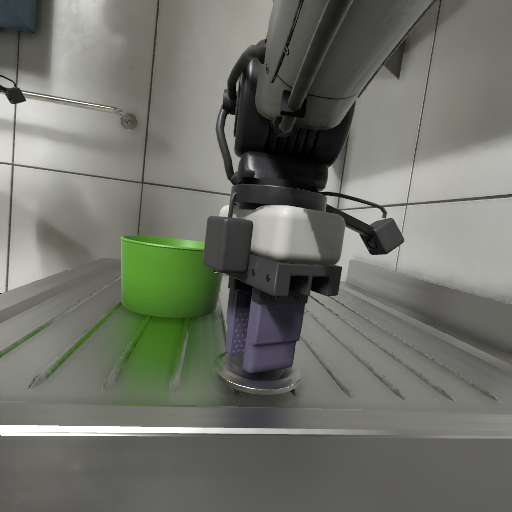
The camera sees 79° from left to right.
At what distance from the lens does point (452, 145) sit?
20.41 inches

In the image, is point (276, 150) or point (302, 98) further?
point (276, 150)

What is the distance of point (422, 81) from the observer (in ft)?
2.013

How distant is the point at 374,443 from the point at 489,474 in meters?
0.089

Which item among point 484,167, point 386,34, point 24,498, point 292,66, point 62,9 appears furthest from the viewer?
point 62,9

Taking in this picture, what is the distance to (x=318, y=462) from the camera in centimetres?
18.4

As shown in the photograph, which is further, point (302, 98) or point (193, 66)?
point (193, 66)

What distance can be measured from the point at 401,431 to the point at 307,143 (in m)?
0.192

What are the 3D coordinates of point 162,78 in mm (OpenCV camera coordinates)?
(-250, -475, 829)

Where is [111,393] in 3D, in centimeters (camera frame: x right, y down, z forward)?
(-9.6, 9.1, 20.6)

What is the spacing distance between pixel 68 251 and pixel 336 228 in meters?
0.854

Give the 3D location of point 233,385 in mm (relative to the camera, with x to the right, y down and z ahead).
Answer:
(-15, 88, 211)

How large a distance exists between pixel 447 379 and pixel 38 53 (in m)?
1.075

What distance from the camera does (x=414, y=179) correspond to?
60.6 cm

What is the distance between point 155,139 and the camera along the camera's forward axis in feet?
2.767

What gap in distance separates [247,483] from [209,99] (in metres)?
0.887

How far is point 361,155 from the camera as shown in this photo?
83.3cm

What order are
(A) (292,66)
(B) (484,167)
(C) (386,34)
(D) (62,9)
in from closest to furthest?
1. (C) (386,34)
2. (A) (292,66)
3. (B) (484,167)
4. (D) (62,9)

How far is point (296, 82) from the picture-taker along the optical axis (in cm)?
12.7

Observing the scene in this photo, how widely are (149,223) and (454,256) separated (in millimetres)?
724

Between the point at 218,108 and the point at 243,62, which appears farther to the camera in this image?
the point at 218,108

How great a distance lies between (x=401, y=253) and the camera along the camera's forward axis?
24.45 inches

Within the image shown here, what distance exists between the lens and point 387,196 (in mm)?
691
